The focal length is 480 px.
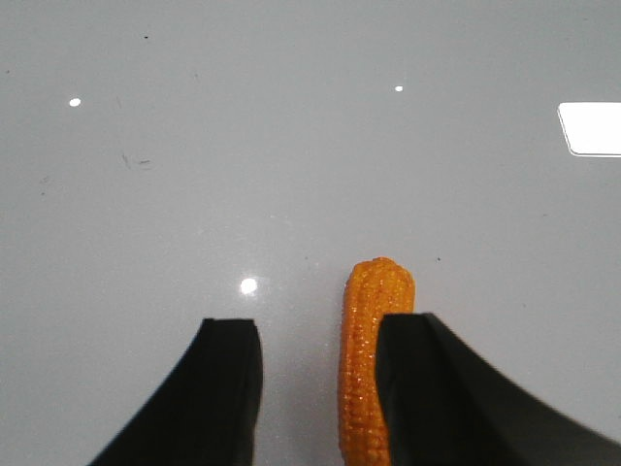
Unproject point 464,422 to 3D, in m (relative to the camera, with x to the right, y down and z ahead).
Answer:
(0.025, 0.032, 0.077)

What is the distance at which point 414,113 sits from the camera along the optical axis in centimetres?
46.2

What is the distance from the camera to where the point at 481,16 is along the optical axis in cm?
55.6

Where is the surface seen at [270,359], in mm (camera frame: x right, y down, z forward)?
(-25, 93, 322)

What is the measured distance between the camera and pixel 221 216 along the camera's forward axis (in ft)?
1.319

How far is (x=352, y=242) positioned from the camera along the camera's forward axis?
14.78 inches

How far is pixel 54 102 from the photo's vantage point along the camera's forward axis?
51.6 cm

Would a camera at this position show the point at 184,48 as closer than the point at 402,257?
No

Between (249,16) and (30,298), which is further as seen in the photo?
(249,16)

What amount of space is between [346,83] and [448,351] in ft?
1.448

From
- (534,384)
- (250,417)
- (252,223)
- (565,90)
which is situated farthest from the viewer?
(565,90)

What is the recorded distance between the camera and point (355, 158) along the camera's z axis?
0.430 m

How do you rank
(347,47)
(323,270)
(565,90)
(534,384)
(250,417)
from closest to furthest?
(250,417) → (534,384) → (323,270) → (565,90) → (347,47)

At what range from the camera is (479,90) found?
0.475 m

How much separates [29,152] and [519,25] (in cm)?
53.4

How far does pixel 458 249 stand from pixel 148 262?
240mm

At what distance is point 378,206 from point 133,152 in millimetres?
239

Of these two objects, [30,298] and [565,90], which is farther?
[565,90]

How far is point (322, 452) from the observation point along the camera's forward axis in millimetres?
287

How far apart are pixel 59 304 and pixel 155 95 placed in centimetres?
24.9

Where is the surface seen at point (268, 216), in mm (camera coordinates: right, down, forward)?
(-33, -5, 398)

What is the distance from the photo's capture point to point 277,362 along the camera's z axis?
1.054ft

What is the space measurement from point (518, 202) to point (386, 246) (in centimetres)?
11.5
